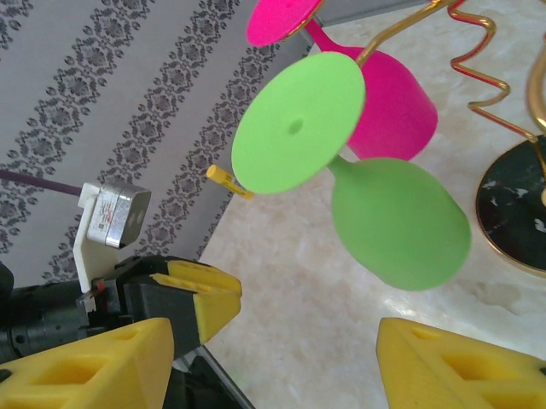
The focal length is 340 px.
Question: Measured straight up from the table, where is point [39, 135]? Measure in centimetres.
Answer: 34.8 cm

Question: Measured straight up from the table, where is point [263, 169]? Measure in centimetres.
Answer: 30.8 cm

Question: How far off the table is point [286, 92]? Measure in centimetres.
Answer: 30.8 cm

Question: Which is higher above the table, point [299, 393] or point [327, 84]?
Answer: point [327, 84]

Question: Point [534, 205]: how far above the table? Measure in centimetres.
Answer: 1.9 cm

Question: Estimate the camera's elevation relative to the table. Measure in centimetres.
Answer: 39.8 cm

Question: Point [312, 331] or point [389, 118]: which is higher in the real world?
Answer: point [389, 118]

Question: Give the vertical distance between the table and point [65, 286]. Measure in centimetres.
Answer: 31.9 cm

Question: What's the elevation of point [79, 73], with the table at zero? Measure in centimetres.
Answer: 34.3 cm

